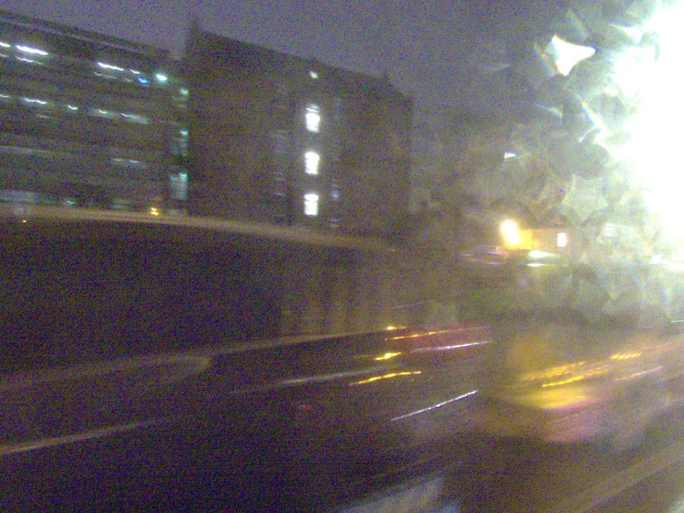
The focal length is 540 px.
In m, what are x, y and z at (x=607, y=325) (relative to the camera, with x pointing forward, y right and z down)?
(4.53, 2.29, 0.57)

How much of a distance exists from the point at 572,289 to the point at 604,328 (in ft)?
6.00

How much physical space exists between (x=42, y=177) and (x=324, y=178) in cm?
2293

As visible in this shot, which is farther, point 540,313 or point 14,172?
point 14,172

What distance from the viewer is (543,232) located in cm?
6689

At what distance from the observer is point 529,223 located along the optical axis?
224ft

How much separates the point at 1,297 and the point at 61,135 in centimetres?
4453

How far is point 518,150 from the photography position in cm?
1392

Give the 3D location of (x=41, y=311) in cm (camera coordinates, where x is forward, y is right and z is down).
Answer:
(162, -86, 15)

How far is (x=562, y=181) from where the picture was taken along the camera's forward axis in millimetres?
12605

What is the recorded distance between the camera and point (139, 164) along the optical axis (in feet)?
144

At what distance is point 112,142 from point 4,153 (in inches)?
271

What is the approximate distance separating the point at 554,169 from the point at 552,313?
28.8 ft

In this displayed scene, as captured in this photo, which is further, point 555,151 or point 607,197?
point 607,197

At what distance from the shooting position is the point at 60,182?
4088 centimetres

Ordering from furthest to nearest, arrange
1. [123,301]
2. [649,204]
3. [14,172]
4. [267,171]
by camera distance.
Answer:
[649,204]
[267,171]
[14,172]
[123,301]

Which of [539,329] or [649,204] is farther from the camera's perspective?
[649,204]

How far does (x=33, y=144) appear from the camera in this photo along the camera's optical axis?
3995cm

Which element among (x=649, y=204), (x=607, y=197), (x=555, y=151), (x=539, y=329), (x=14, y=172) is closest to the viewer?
(x=539, y=329)

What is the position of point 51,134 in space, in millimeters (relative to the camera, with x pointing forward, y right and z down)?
(40574, -20606, -8410)

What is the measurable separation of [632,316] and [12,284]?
454 cm

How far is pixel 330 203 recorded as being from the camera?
52554mm

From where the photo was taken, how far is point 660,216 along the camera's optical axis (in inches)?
2254
